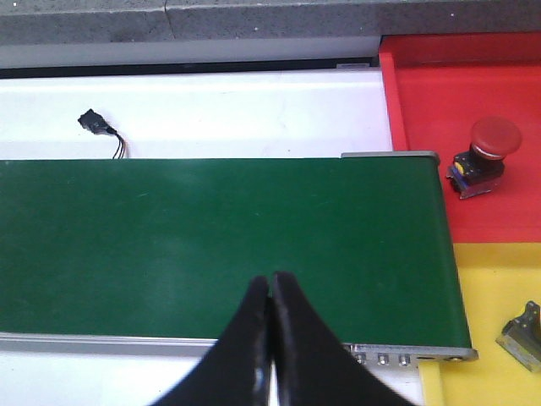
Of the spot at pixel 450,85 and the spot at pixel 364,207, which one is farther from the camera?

The spot at pixel 450,85.

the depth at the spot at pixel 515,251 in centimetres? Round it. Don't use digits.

Thirty-three centimetres.

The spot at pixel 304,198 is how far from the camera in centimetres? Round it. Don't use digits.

Thirty-two centimetres.

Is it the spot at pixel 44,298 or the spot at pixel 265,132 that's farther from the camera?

The spot at pixel 265,132.

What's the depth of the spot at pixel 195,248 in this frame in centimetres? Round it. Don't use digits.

Thirty-one centimetres.

